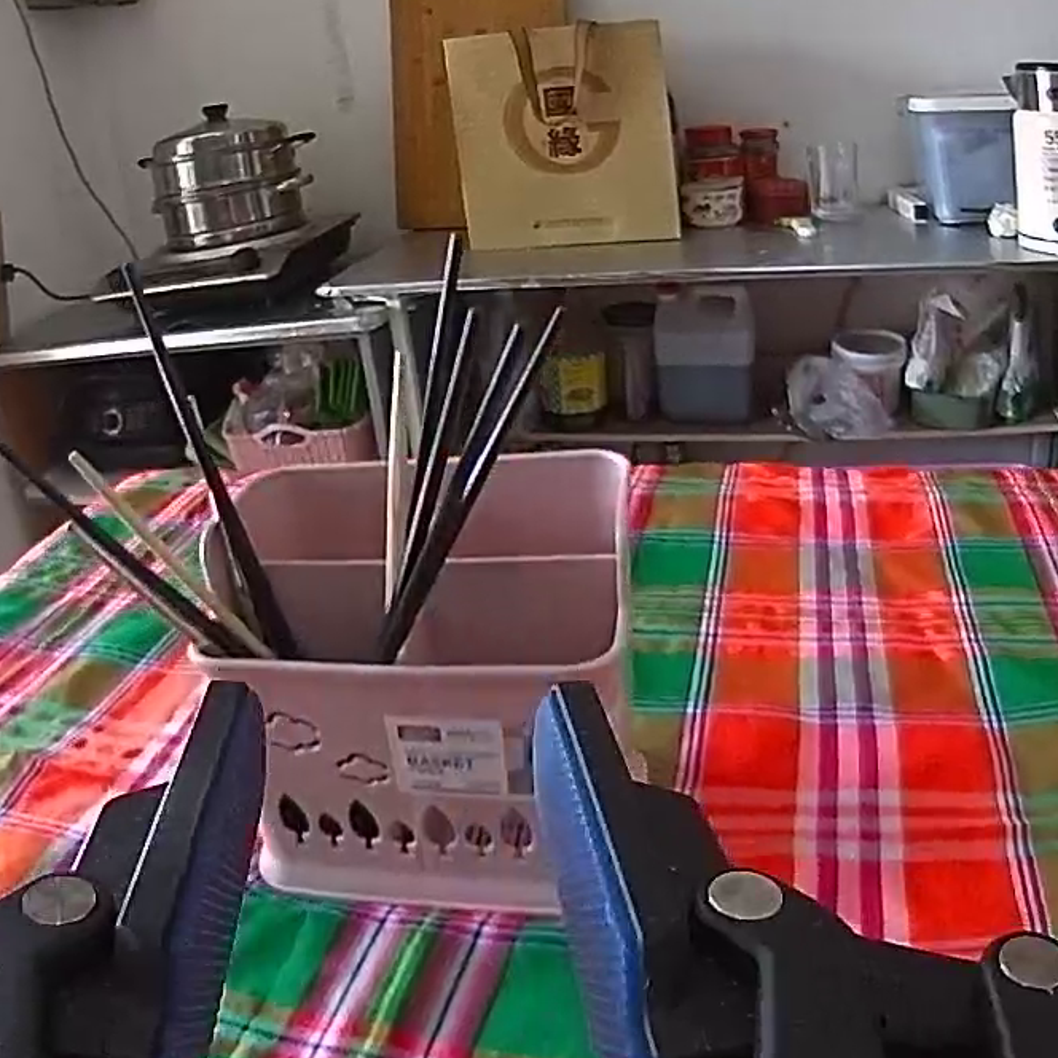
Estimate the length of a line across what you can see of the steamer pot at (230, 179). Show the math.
Physical size ≈ 24.0 cm
Edge pixels: (153, 191), (299, 158)
Size in the image = √((299 - 153)² + (191 - 158)²) = 150 px
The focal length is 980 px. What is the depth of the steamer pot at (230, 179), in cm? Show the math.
Distance from the camera = focal length × physical size / size in the image = 980 × 24.0 / 150 = 156.8 cm
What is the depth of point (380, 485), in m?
0.386
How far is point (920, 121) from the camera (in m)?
1.211
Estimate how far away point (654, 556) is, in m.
0.553
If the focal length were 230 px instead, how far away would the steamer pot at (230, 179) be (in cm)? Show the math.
Distance from the camera = focal length × physical size / size in the image = 230 × 24.0 / 150 = 36.8 cm
